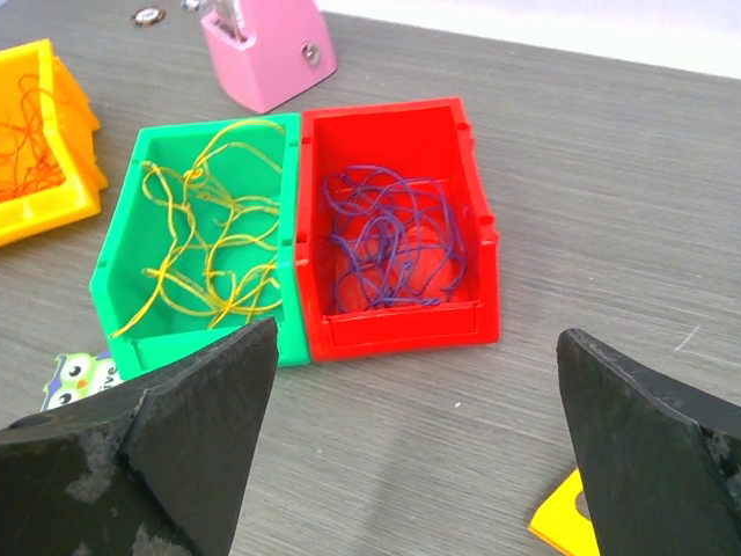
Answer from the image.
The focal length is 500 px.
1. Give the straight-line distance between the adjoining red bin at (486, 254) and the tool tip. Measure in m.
0.160 metres.
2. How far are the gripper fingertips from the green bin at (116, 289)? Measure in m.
0.240 metres.
